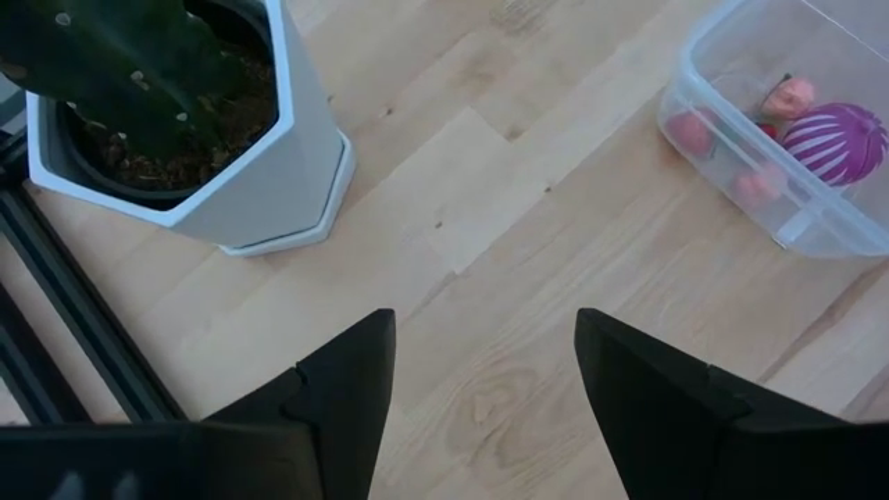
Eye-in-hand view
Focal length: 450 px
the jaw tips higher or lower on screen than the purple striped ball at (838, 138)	lower
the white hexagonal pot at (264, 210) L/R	left
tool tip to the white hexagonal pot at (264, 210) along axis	0.152 m
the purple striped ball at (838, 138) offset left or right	0.238 m to the right
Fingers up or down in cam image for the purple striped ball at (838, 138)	up
